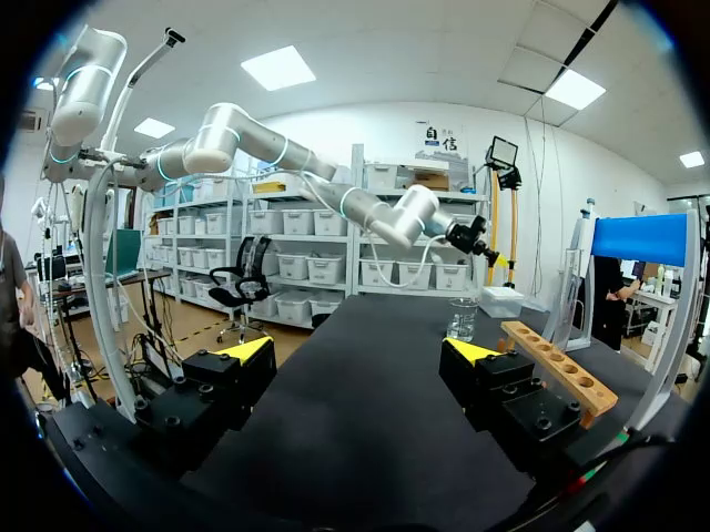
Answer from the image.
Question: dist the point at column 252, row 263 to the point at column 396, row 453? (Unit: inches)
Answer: I'd say 80.1 in.

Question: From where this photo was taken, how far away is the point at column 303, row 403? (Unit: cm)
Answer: Depth: 24.7 cm.

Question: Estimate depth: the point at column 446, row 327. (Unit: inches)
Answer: It's about 20.4 in away.

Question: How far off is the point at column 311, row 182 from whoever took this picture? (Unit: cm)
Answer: Depth: 65.7 cm.

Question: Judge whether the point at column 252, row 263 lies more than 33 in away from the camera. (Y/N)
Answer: Y

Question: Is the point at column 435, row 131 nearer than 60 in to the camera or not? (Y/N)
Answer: N

